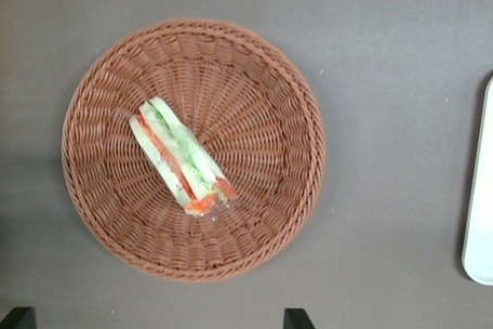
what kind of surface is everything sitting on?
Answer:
A plain, flat grey surface.
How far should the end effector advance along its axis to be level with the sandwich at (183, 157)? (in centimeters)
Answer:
26.8 cm or so.
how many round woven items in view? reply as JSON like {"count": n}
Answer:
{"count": 1}
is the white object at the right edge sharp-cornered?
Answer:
No, its visible corner is rounded.
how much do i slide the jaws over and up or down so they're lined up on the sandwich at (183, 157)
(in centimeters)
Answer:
Jog 0.2 cm to the right and 3.1 cm up.
